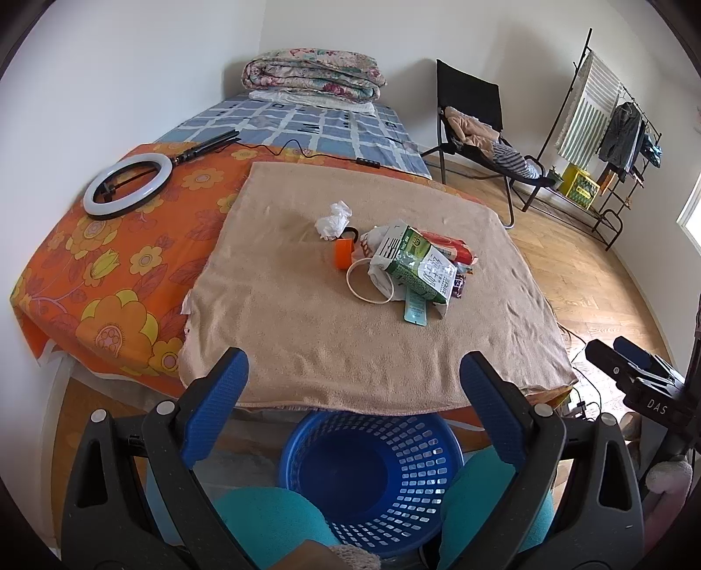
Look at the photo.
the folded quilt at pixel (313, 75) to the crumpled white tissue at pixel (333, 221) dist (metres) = 1.12
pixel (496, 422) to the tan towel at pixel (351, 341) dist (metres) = 0.26
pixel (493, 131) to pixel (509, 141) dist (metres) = 0.58
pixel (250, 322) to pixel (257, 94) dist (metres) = 1.30
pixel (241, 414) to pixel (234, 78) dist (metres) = 1.61
